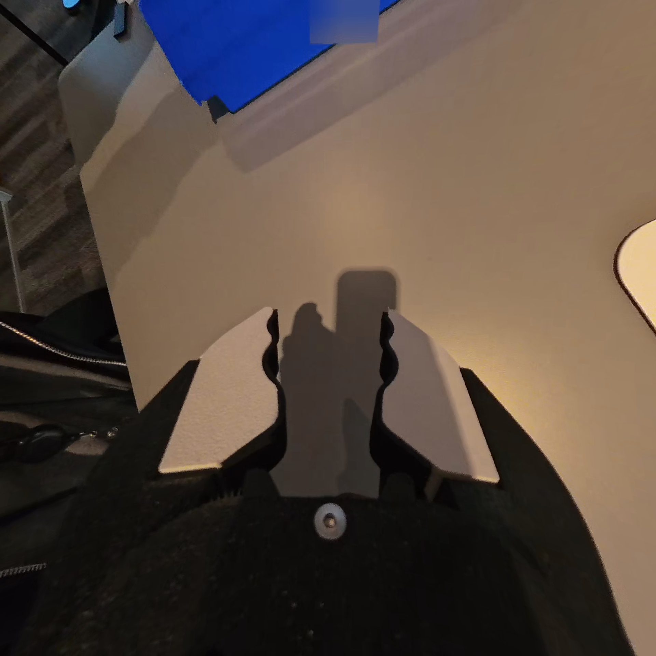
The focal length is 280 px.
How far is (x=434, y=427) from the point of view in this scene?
0.072 metres

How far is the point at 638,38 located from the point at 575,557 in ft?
1.051

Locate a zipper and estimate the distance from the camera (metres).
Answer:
(60, 352), 0.278 metres

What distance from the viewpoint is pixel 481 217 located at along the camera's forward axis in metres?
0.205

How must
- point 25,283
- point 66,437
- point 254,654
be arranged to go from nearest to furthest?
point 254,654, point 66,437, point 25,283

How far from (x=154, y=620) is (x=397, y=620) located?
3.4cm

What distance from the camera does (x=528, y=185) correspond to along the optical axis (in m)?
0.198

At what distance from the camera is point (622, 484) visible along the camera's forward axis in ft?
0.544

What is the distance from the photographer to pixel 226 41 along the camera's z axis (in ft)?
0.722

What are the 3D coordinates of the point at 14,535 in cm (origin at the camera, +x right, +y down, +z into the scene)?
(-24.9, 16.5, 21.9)

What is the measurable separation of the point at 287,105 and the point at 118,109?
0.236 meters

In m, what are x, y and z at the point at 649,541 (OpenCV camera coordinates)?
(0.186, 0.124, 0.160)

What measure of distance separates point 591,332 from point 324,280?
0.188 m

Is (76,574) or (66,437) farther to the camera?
(66,437)

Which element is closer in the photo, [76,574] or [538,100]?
[76,574]

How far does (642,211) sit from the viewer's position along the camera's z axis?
17.7cm

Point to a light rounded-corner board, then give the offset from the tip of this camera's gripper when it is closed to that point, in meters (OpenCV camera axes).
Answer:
[639, 266], offset (0.193, -0.030, 0.027)

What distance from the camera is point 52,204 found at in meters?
1.578

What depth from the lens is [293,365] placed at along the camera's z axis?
237mm

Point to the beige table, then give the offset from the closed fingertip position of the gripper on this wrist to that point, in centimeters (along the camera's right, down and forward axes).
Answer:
(426,184), offset (7.8, -10.6, 7.5)
